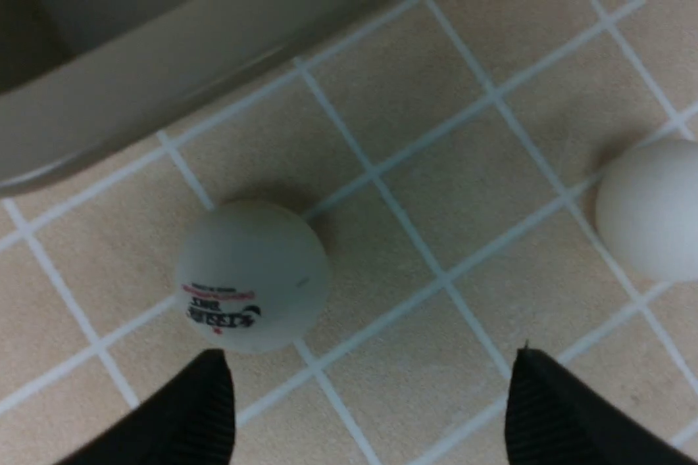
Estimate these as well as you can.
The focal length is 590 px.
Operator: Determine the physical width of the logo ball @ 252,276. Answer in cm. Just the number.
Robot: 3.8
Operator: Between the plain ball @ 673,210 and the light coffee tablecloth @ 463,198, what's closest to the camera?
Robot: plain ball
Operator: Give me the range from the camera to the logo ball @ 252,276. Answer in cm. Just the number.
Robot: 13.9
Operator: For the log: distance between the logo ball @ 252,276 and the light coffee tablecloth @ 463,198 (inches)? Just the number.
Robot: 3.1
